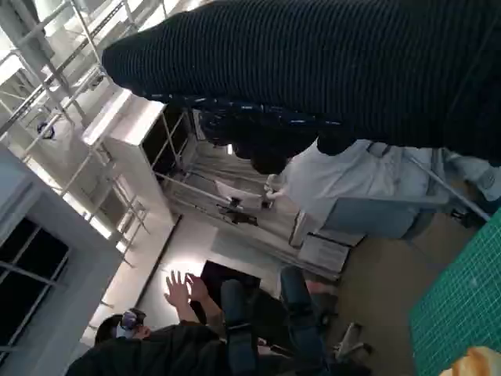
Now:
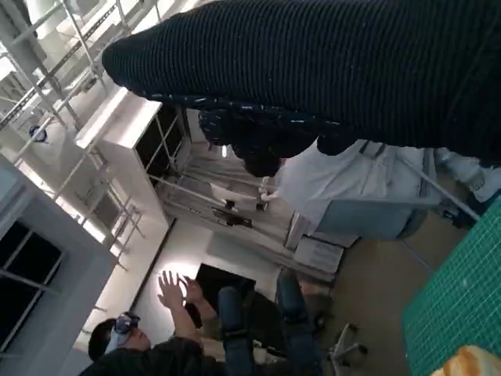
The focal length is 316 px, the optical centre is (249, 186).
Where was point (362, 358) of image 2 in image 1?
[367, 357]
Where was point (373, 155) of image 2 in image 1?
[380, 153]
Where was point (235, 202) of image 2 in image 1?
[240, 200]
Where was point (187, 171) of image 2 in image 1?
[193, 169]
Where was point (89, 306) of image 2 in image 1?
[96, 302]
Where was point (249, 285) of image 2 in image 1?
[254, 283]
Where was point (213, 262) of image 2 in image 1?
[218, 259]
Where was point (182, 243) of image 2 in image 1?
[187, 240]
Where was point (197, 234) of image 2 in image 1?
[203, 231]
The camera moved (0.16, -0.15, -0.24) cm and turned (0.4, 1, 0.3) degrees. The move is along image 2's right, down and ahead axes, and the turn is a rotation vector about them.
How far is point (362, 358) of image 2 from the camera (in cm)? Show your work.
Same point in image 1: (367, 357)
Lens distortion: small
With the camera's turn undone = (367, 357) rotated by (-0.4, -1, -0.3) degrees = (362, 358)
Shift in x = 362 − 362 = 0 px, too small to triangulate
Depth by eye ≈ 249.5 cm
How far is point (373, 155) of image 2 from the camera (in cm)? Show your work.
Same point in image 1: (380, 153)
Lens distortion: small
With the camera's turn undone = (380, 153) rotated by (-0.4, -1, -0.3) degrees = (373, 155)
Shift in x = 373 − 373 = 0 px, too small to triangulate
Depth by eye ≈ 146.9 cm
